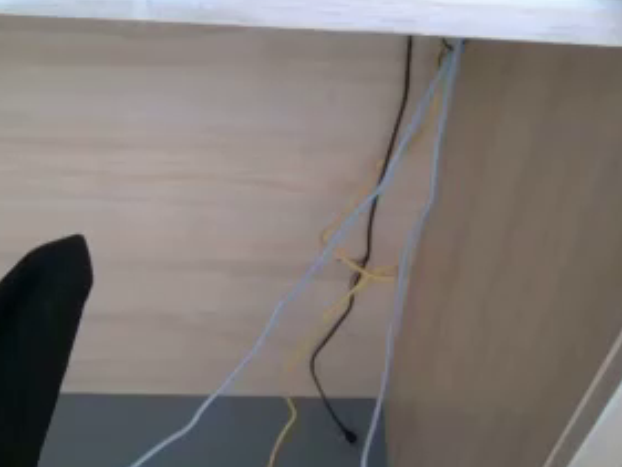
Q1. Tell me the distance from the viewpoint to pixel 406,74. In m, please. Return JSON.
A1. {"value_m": 0.910}

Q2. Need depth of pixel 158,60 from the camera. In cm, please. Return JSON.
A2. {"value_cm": 90.4}

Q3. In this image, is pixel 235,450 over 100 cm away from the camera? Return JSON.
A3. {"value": true}

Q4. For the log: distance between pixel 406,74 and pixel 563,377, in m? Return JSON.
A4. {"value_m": 0.468}

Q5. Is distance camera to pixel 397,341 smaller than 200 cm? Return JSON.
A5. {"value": true}

